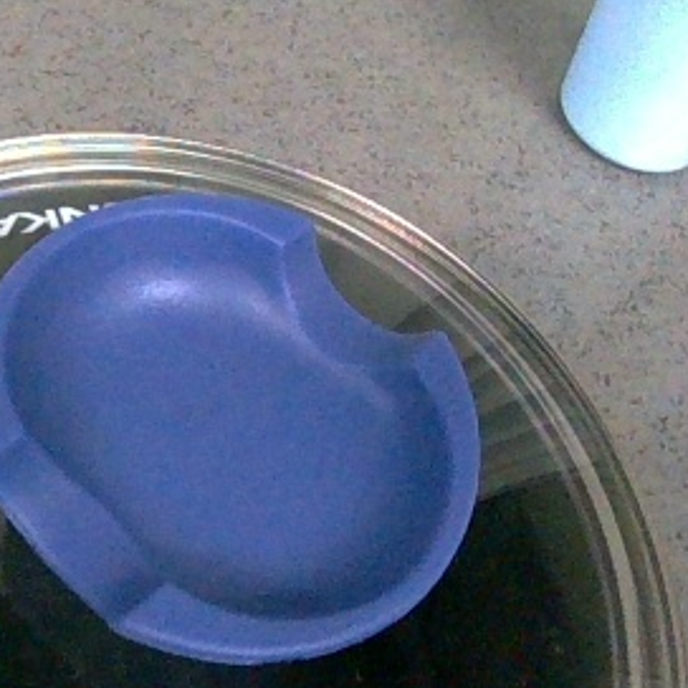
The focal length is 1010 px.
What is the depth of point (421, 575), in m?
0.10
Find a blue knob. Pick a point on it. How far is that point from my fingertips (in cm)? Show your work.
Where the fingertips would meet: at (311, 549), depth ≈ 10.2 cm
Blue knob: at (221, 431), depth ≈ 12.1 cm
Forward = object depth - fingertip depth = 12.1 - 10.2 = 1.9 cm
Right of the fingertips ≈ -0.9 cm
Down from the fingertips ≈ -1.0 cm
Total distance = √(forward² + right² + down²) = √(1.9² + (-0.9)² + (-1.0)²) = 2.3 cm
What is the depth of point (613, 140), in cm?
36.0
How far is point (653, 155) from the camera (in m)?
0.36
